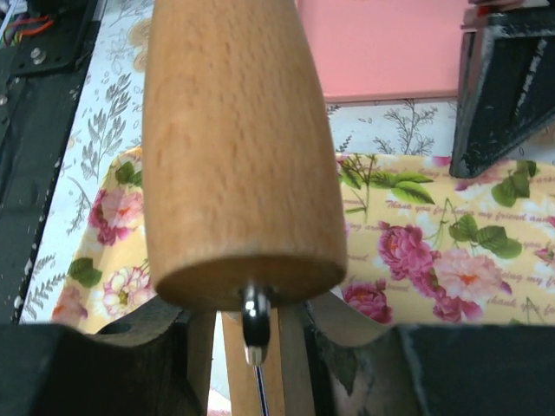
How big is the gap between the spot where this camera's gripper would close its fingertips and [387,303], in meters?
0.101

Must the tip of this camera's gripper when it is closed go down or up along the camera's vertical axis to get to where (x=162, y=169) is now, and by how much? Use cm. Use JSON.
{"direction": "up", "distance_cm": 2.8}

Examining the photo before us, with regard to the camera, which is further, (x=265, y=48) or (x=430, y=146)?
(x=430, y=146)

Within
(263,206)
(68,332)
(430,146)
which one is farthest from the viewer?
(430,146)

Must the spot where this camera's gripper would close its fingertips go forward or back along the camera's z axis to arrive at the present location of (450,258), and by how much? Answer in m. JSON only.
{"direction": "forward", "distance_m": 0.070}

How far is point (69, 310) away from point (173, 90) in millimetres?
213

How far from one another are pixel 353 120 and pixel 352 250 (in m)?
0.101

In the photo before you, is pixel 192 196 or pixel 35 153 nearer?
pixel 192 196

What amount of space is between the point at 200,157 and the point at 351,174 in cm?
19.0

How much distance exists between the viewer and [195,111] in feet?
0.239

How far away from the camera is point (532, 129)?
0.678 ft

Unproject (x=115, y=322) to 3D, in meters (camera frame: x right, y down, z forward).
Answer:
(-0.034, 0.024, 0.076)

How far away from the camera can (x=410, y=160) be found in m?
0.242

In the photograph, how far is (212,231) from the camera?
6.5 centimetres

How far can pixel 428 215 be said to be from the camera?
231 mm

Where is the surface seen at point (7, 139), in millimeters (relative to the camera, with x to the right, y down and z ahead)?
(-240, -61, 314)

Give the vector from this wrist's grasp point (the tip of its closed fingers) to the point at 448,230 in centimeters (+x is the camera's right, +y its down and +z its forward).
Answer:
(11.1, -0.7, 7.7)

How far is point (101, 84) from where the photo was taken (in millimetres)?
331

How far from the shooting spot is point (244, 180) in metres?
0.068

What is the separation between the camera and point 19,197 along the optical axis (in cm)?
28.5

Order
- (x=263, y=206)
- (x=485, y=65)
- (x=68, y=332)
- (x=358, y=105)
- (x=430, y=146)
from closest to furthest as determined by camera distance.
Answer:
(x=68, y=332) < (x=263, y=206) < (x=485, y=65) < (x=430, y=146) < (x=358, y=105)

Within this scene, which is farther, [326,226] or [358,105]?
[358,105]

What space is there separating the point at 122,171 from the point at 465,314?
239mm

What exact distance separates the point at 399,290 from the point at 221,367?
0.355ft

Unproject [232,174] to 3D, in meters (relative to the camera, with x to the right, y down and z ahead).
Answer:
(-0.008, -0.006, 0.068)

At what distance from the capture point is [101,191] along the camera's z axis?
25.8 centimetres
